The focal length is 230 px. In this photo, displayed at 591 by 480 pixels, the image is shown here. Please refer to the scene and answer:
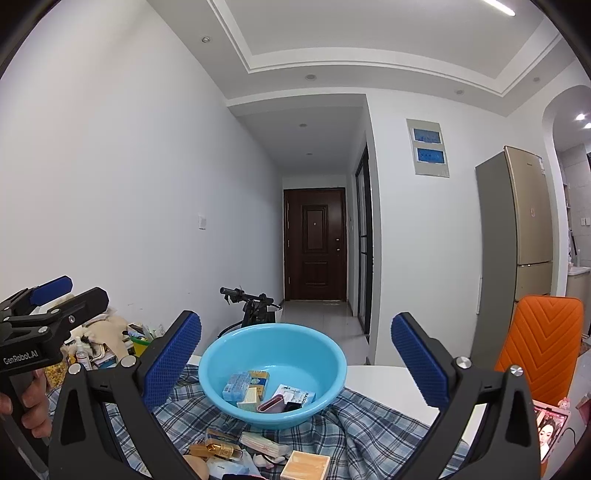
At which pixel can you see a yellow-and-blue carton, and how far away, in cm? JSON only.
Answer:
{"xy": [259, 382], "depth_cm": 47.3}

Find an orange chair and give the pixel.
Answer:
(543, 343)

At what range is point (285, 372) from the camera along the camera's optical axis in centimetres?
52.8

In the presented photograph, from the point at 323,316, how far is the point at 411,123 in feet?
9.516

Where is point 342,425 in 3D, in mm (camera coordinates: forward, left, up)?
(340, -96, -352)

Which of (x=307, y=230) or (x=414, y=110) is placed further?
(x=307, y=230)

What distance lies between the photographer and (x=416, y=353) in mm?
78

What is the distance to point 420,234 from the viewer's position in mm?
1523

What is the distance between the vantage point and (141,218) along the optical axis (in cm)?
91.6

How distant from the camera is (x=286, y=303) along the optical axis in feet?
13.750

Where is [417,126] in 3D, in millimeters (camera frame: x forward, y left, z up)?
(1490, -1031, 1007)

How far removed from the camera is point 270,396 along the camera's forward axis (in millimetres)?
446

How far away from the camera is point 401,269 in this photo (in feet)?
5.094

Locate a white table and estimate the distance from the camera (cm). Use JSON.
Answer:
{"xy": [380, 380], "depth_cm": 52.3}

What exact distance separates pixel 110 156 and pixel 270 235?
283.5cm

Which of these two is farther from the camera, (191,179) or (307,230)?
(307,230)

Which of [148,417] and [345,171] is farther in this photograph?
[345,171]

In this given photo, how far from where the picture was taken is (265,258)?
125.64 inches

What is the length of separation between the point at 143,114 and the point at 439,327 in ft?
8.049

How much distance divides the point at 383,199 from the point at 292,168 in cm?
270.5
